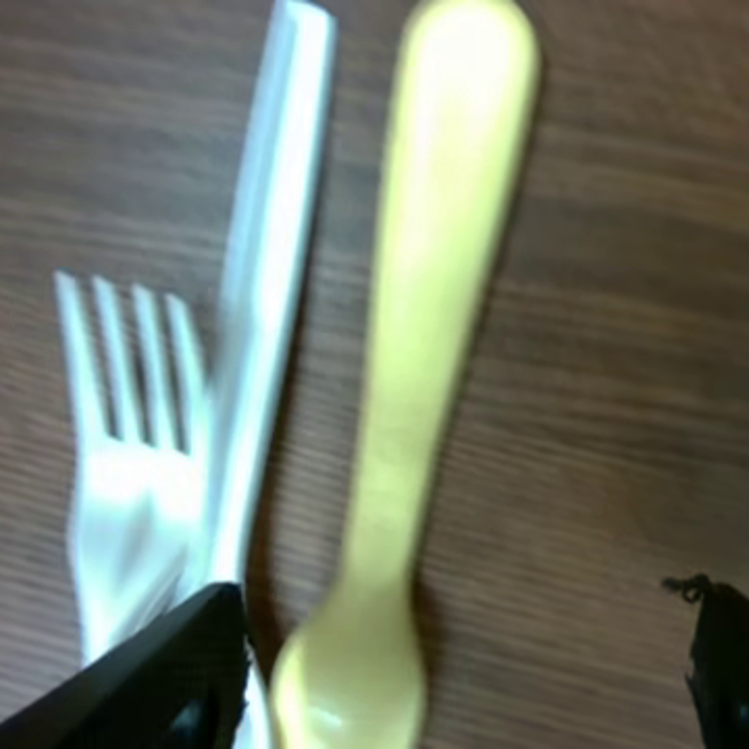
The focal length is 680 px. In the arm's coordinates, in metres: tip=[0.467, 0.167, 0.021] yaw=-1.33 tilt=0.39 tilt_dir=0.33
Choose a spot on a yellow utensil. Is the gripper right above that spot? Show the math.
Yellow utensil: pixel (346, 683)
Spot straight below the gripper: (476, 546)
Offset right in the picture ≈ -0.023 m
Offset up in the picture ≈ -0.022 m
Picture right, in the arm's axes = (cos(yaw), sin(yaw)) = (cos(-1.33), sin(-1.33)) = (0.238, -0.971)
Picture up, in the arm's axes = (-sin(yaw), cos(yaw)) = (0.971, 0.238)
Move = offset right * picture right + offset up * picture up = -0.023 * (0.238, -0.971) + (-0.022) * (0.971, 0.238) = (-0.027, 0.017) m
Goal = tip + move = (0.467, 0.167) + (-0.027, 0.017) = (0.440, 0.184) m
Distance to move = sqrt((-0.027)^2 + 0.017^2) = 0.032 m
Lined up (within 0.02 m)? 0.032 >= 0.02, so no
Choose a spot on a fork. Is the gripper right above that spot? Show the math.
Fork: pixel (134, 523)
Spot straight below the gripper: (476, 546)
Offset right in the picture ≈ -0.062 m
Offset up in the picture ≈ 0.005 m
Picture right, in the arm's axes = (cos(yaw), sin(yaw)) = (cos(-1.33), sin(-1.33)) = (0.238, -0.971)
Picture up, in the arm's axes = (-sin(yaw), cos(yaw)) = (0.971, 0.238)
Move = offset right * picture right + offset up * picture up = -0.062 * (0.238, -0.971) + 0.005 * (0.971, 0.238) = (-0.010, 0.061) m
Goal = tip + move = (0.467, 0.167) + (-0.010, 0.061) = (0.457, 0.228) m
Distance to move = sqrt((-0.010)^2 + 0.061^2) = 0.062 m
Lined up (within 0.02 m)? 0.062 >= 0.02, so no
